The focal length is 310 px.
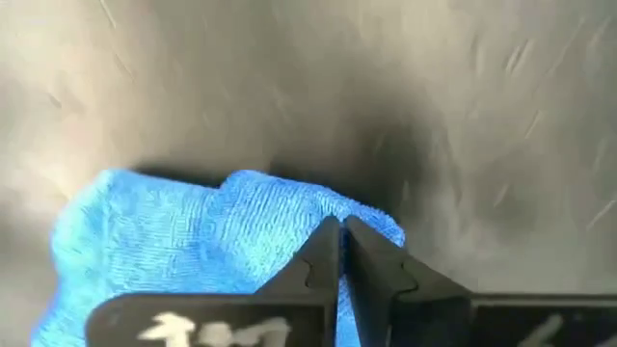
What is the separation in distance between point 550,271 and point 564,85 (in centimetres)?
6.9

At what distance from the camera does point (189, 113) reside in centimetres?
14.0

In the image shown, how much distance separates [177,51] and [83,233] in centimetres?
8.6

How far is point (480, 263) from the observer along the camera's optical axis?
0.407 feet

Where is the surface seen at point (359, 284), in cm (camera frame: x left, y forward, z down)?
(-1.3, 8.3, 2.9)

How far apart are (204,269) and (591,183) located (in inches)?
5.63

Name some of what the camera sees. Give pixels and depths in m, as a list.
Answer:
- blue microfiber towel (193, 231): 0.116 m

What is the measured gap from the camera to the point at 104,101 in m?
0.15

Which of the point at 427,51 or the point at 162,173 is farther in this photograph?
the point at 162,173

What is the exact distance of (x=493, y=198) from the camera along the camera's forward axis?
0.388ft

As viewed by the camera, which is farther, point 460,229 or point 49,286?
point 49,286

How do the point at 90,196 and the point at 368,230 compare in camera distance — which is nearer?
the point at 368,230

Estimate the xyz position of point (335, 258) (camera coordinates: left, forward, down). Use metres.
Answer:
(-0.006, 0.074, 0.020)

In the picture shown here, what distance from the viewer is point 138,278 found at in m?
0.12

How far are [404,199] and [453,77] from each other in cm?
4.9

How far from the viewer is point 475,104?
0.371 feet

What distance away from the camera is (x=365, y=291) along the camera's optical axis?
0.08 metres

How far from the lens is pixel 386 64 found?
0.12m
